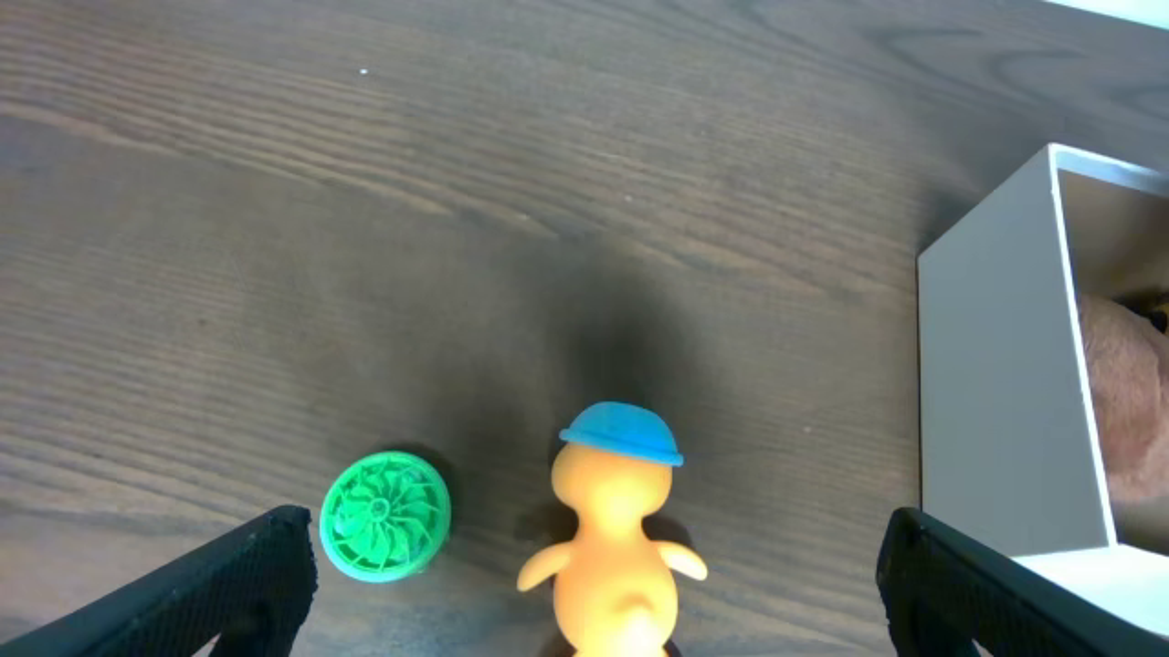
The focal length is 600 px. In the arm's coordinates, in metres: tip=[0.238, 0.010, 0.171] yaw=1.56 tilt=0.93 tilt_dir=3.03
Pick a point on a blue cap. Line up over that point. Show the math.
Blue cap: at (618, 427)
Spot straight below the gripper: (531, 591)
Offset right in the picture ≈ 0.031 m
Offset up in the picture ≈ 0.062 m
Picture right, in the arm's axes = (cos(yaw), sin(yaw)) = (cos(1.56), sin(1.56)) = (0.011, 1.000)
Picture up, in the arm's axes = (-sin(yaw), cos(yaw)) = (-1.000, 0.011)
Move = offset right * picture right + offset up * picture up = 0.031 * (0.011, 1.000) + 0.062 * (-1.000, 0.011) = (-0.062, 0.032) m
Goal = tip + move = (0.238, 0.010) + (-0.062, 0.032) = (0.176, 0.042) m
Length of the move = sqrt((-0.062)^2 + 0.032^2) = 0.070 m
Already lined up (within 0.02 m)? 0.070 >= 0.02, so no
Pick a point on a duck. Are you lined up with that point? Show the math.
Duck: at (614, 592)
Spot straight below the gripper: (531, 591)
Offset right in the picture ≈ 0.030 m
Offset up in the picture ≈ -0.001 m
Picture right, in the arm's axes = (cos(yaw), sin(yaw)) = (cos(1.56), sin(1.56)) = (0.011, 1.000)
Picture up, in the arm's axes = (-sin(yaw), cos(yaw)) = (-1.000, 0.011)
Move = offset right * picture right + offset up * picture up = 0.030 * (0.011, 1.000) + (-0.001) * (-1.000, 0.011) = (0.001, 0.030) m
Goal = tip + move = (0.238, 0.010) + (0.001, 0.030) = (0.239, 0.040) m
Length of the move = sqrt(0.001^2 + 0.030^2) = 0.030 m
Lined up (within 0.02 m)? 0.030 >= 0.02, so no
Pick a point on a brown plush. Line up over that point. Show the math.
Brown plush: at (1126, 345)
Spot straight below the gripper: (531, 591)
Offset right in the picture ≈ 0.241 m
Offset up in the picture ≈ 0.096 m
Picture right, in the arm's axes = (cos(yaw), sin(yaw)) = (cos(1.56), sin(1.56)) = (0.011, 1.000)
Picture up, in the arm's axes = (-sin(yaw), cos(yaw)) = (-1.000, 0.011)
Move = offset right * picture right + offset up * picture up = 0.241 * (0.011, 1.000) + 0.096 * (-1.000, 0.011) = (-0.093, 0.242) m
Goal = tip + move = (0.238, 0.010) + (-0.093, 0.242) = (0.145, 0.252) m
Length of the move = sqrt((-0.093)^2 + 0.242^2) = 0.259 m
Already lined up (within 0.02 m)? 0.259 >= 0.02, so no
